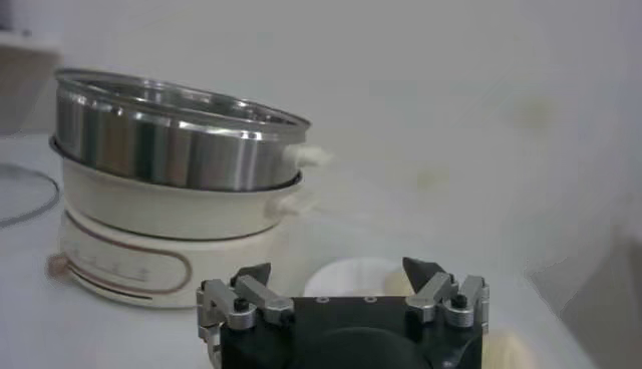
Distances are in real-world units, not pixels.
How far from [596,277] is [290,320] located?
2.416ft

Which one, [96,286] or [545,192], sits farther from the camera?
[545,192]

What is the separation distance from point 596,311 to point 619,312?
0.128ft

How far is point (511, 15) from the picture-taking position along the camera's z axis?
610 mm

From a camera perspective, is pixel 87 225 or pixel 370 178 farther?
pixel 370 178

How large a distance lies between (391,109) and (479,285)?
0.56 metres

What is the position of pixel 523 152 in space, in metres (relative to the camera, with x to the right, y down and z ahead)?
(0.385, -0.073, 0.631)

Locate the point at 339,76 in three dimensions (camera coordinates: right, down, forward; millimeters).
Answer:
(34, -239, 693)

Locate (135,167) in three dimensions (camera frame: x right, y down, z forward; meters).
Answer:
(-0.148, -0.018, 0.259)

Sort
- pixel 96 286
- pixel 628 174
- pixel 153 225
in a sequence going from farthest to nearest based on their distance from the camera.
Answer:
pixel 628 174 > pixel 96 286 > pixel 153 225

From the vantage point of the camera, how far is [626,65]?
0.58 meters

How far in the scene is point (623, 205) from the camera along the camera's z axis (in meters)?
0.61

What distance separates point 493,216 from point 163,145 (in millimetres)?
621

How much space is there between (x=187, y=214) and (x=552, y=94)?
2.173 feet

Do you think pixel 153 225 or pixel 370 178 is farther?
pixel 370 178

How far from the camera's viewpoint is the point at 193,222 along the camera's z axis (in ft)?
0.93

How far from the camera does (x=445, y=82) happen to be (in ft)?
2.12

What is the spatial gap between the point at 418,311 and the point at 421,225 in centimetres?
56.4

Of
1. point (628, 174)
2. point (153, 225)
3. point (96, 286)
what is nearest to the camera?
point (153, 225)

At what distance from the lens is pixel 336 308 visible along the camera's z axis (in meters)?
0.16

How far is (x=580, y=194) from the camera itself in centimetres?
61.9

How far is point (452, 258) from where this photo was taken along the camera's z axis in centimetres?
68.7

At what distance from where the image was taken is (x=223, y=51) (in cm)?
73.6
